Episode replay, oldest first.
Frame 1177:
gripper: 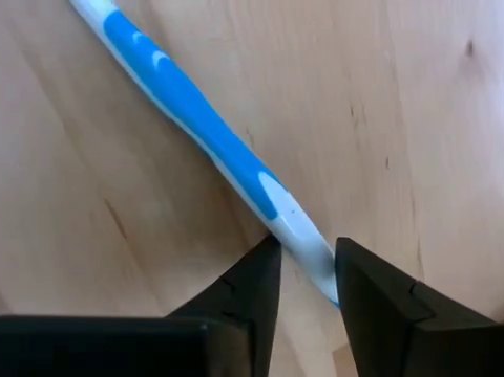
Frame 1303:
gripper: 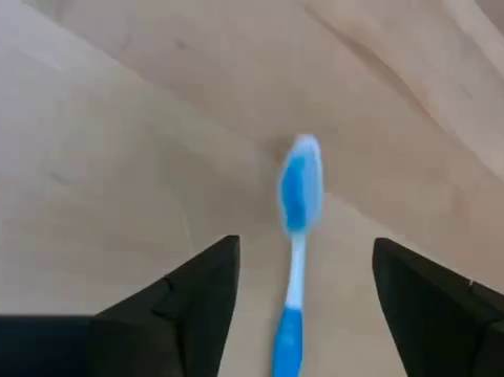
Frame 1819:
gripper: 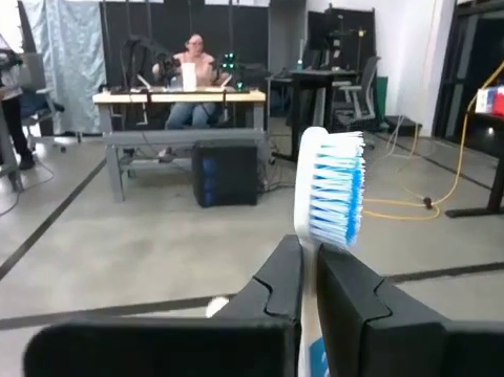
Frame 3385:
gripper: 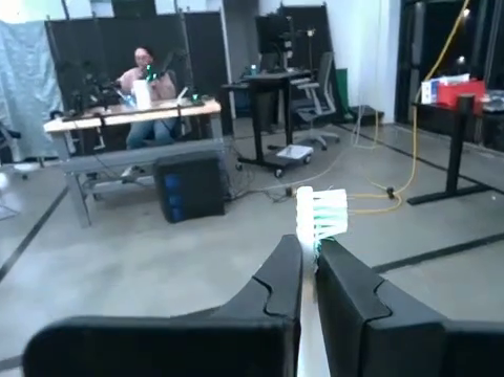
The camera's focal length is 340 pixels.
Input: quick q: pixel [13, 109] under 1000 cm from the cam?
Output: Yes
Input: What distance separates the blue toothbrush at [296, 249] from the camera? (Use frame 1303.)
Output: 13.0 cm
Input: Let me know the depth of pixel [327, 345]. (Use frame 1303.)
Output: 14.5 cm
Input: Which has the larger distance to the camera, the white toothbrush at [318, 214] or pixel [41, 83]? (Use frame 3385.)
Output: Pixel [41, 83]
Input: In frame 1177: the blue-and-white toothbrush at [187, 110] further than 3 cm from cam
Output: Yes
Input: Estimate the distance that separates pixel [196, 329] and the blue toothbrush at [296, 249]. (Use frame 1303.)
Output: 7.0 cm
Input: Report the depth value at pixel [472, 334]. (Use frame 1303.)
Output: 5.8 cm
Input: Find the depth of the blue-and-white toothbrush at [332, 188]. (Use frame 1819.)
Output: 8.8 cm
